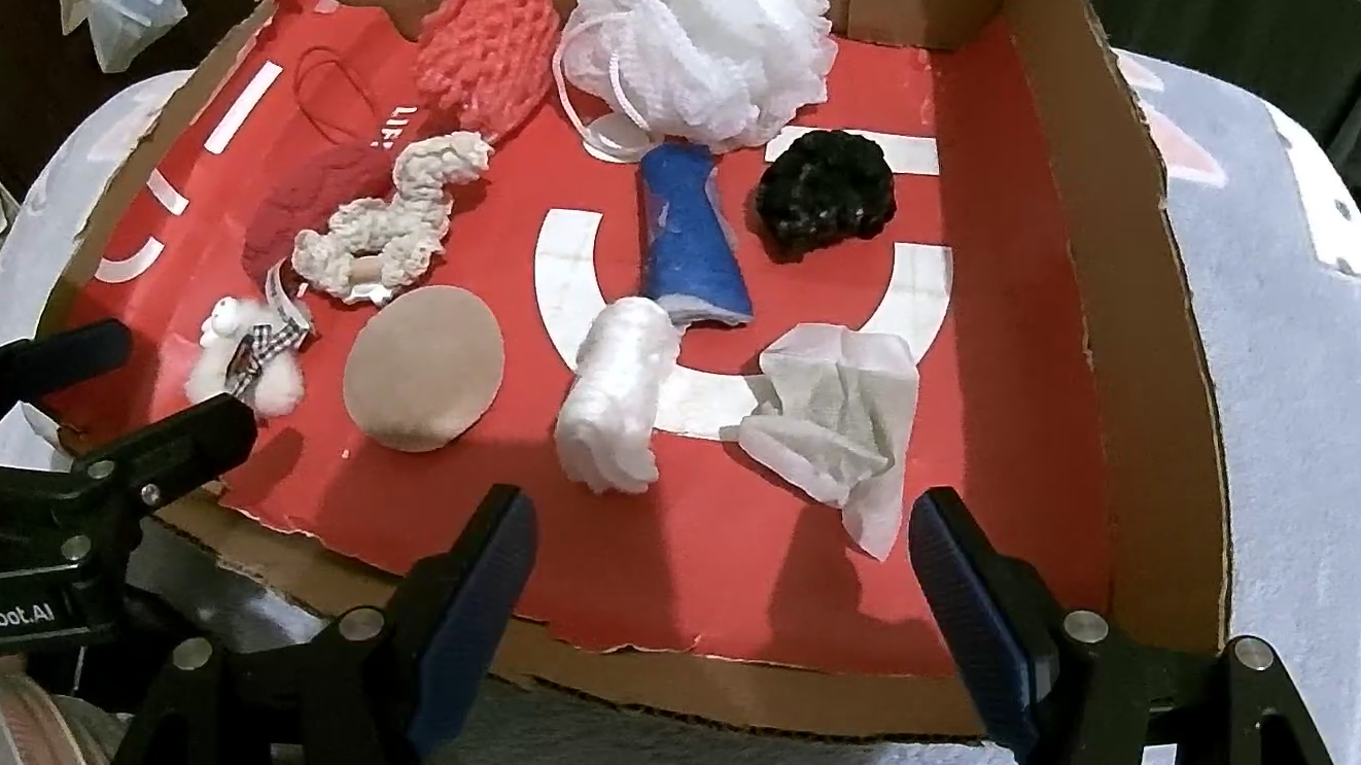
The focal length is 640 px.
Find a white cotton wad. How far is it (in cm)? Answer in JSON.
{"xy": [606, 419], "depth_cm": 14.4}
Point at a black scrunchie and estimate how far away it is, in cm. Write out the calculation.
Position in the image: (829, 192)
Edge pixels: (755, 203), (891, 174)
Size in the image = √((891 − 755)² + (203 − 174)²) = 139 px
Actual size ≈ 4.3 cm
Distance = focal length × actual size / size in the image = 640 × 4.3 / 139 = 19.8 cm
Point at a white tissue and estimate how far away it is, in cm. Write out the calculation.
Position in the image: (835, 428)
Edge pixels: (742, 422), (906, 450)
Size in the image = √((906 − 742)² + (450 − 422)²) = 166 px
Actual size ≈ 4.1 cm
Distance = focal length × actual size / size in the image = 640 × 4.1 / 166 = 15.8 cm
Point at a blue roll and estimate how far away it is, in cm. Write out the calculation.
Position in the image: (692, 275)
Edge pixels: (645, 248), (727, 227)
Size in the image = √((727 − 645)² + (248 − 227)²) = 85 px
Actual size ≈ 2.5 cm
Distance = focal length × actual size / size in the image = 640 × 2.5 / 85 = 18.8 cm
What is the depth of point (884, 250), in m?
0.201
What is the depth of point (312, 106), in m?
0.244
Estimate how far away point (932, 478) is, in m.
0.159
